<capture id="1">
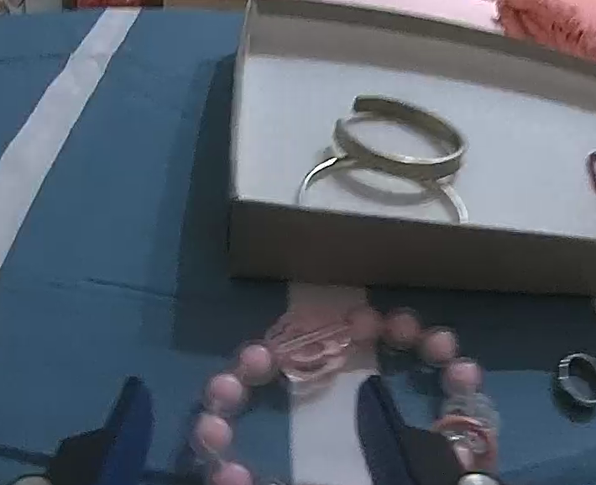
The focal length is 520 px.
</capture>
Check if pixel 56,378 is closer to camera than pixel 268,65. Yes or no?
yes
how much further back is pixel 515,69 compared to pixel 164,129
3.6 in
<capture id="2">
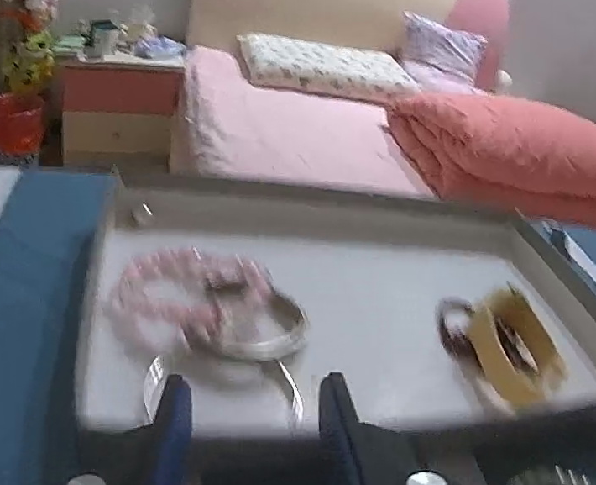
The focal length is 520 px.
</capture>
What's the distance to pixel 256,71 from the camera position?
68.9 in
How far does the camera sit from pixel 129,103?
71.8 in
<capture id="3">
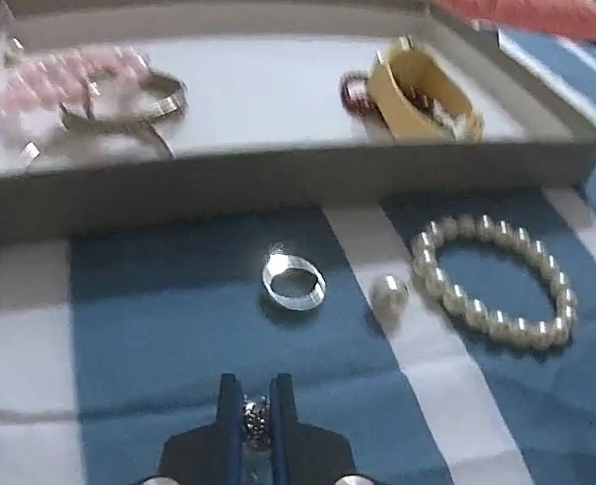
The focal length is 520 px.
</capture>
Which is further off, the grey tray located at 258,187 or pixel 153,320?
the grey tray located at 258,187
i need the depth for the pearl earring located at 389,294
7.0 in
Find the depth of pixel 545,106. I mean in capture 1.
12.8 in
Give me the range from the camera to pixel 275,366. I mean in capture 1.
6.0 in
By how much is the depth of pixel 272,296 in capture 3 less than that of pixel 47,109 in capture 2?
66.7 in
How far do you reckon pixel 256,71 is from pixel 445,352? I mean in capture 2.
63.8 in
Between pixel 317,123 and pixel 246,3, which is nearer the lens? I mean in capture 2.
pixel 317,123
